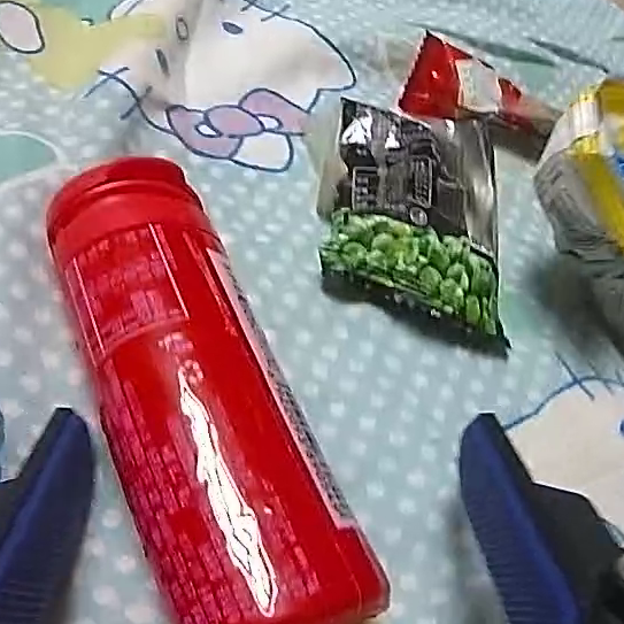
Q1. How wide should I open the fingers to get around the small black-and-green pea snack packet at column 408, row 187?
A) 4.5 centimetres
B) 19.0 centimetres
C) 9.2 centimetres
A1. A

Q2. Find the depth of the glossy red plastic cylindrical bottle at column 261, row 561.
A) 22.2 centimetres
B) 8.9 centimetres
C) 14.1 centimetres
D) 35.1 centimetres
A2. B

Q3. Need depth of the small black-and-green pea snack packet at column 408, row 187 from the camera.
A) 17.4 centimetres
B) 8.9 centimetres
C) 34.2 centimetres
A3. A

